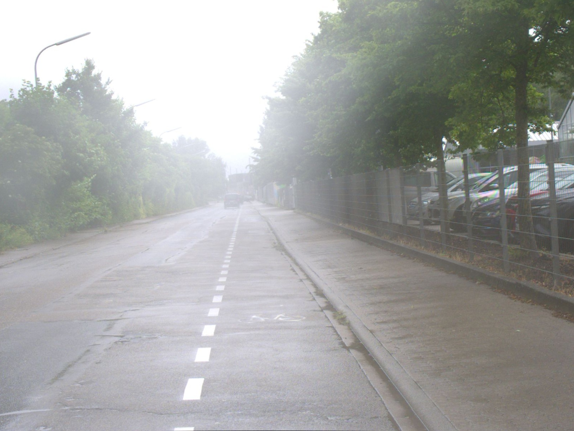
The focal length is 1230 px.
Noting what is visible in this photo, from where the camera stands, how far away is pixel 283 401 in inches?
342

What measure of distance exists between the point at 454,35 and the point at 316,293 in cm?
404

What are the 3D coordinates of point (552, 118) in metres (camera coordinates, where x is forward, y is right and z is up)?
(18.46, 3.97, 1.44)

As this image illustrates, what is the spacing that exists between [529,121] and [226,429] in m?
10.5

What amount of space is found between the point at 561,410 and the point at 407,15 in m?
9.76

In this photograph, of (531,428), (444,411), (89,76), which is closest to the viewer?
(531,428)

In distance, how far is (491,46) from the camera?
16.0 meters

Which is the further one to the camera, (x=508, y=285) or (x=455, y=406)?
(x=508, y=285)

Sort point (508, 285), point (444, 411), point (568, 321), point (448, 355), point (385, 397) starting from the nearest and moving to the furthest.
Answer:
point (444, 411), point (385, 397), point (448, 355), point (568, 321), point (508, 285)

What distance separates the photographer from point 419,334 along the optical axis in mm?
11847

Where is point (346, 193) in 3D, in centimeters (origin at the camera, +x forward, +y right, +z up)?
(4462, 216, 79)

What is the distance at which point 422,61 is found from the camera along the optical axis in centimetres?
1704

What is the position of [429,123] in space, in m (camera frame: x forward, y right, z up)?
(25.58, 2.95, 1.90)

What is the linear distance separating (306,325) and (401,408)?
5.08m

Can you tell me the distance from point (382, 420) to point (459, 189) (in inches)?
485

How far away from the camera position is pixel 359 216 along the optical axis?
130ft

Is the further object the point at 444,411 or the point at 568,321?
the point at 568,321

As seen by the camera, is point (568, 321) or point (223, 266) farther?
point (223, 266)

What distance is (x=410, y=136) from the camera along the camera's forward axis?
29.6m

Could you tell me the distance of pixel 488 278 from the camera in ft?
53.0

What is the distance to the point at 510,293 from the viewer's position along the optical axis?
1460 centimetres

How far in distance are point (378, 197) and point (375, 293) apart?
682 inches

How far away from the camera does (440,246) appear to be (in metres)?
22.4
